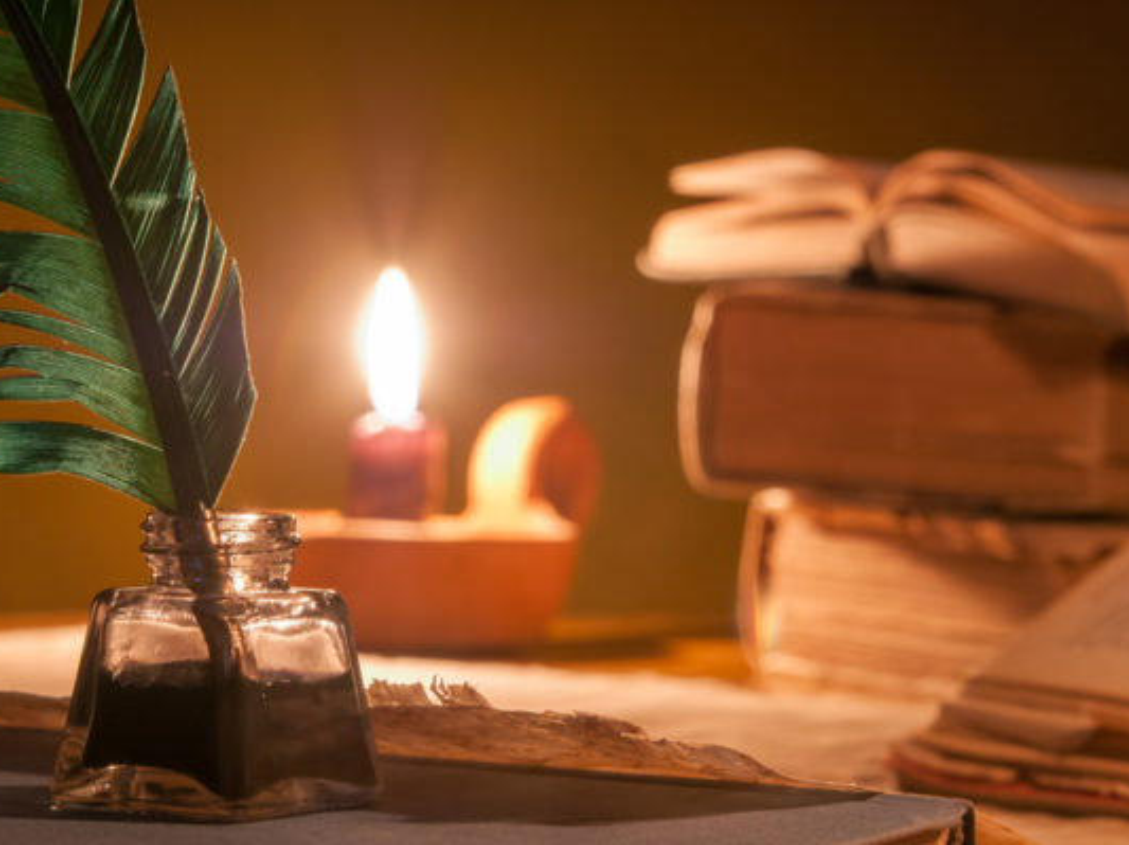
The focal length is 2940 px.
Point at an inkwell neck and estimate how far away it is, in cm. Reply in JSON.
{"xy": [221, 551], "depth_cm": 54.7}
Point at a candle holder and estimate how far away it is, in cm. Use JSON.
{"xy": [469, 547], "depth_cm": 90.6}
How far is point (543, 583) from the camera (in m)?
0.94
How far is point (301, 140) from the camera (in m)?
1.16
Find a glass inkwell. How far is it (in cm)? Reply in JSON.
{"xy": [217, 682], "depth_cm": 53.6}
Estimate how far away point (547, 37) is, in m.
1.22
